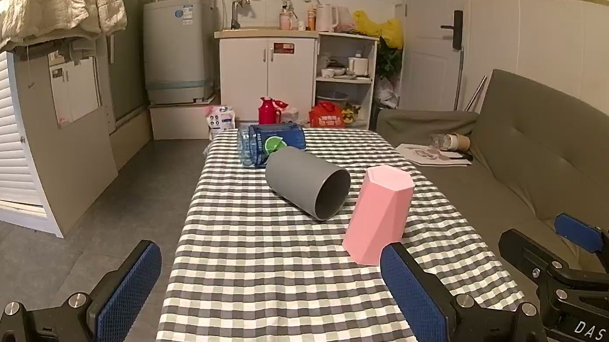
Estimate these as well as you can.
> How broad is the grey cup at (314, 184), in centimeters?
6.7 cm
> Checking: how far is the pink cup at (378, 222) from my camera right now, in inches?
9.6 in
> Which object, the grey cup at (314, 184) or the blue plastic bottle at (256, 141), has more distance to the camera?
the blue plastic bottle
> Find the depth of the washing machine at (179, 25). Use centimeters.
162.4 cm
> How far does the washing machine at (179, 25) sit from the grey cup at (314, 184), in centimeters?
180.0 cm
